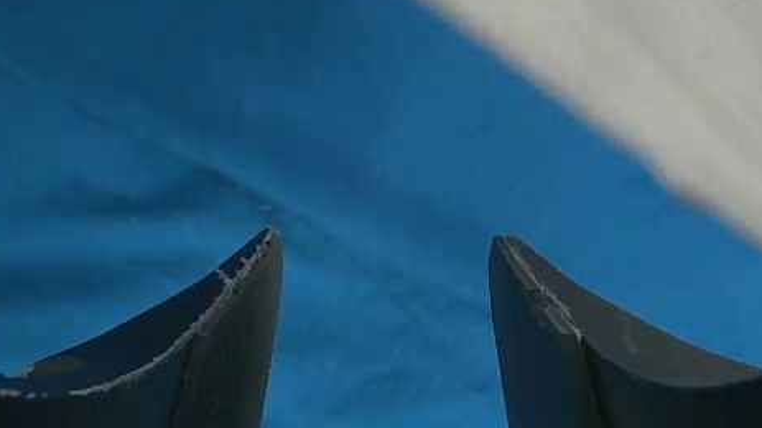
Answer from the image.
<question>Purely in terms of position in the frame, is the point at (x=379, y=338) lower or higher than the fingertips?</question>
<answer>lower</answer>
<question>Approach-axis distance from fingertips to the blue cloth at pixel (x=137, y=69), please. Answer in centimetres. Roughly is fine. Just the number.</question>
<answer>6</answer>
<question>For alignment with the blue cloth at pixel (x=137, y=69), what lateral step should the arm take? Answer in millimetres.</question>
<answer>left 72</answer>
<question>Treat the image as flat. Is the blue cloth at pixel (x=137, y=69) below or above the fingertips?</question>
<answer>above</answer>
